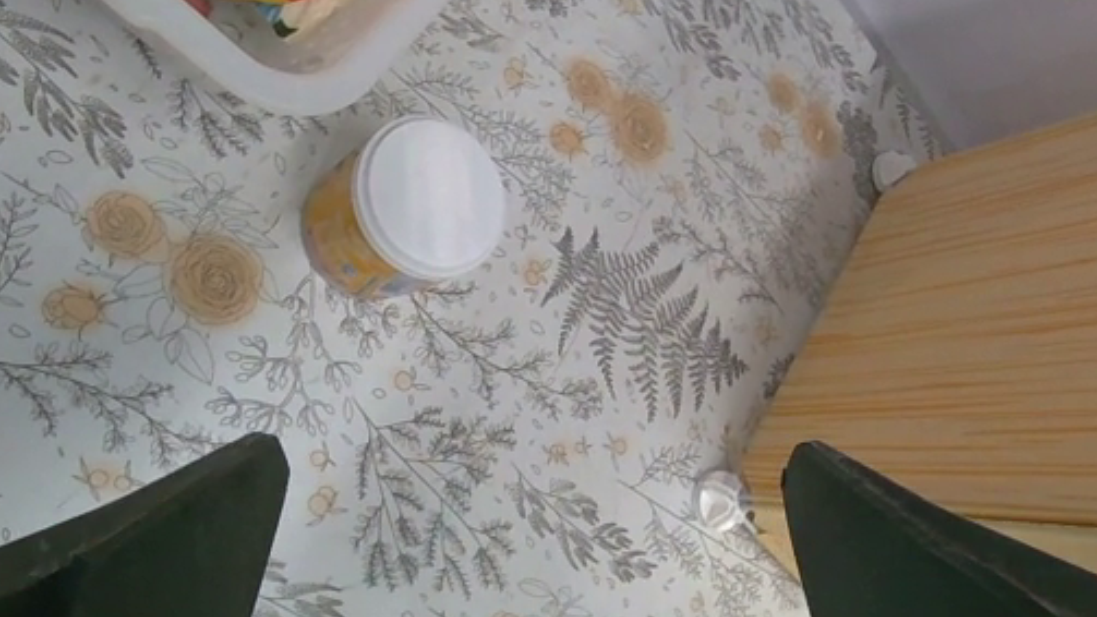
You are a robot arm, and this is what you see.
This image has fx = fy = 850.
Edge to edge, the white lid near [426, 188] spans 63 mm.
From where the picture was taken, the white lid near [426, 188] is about 336 mm away.
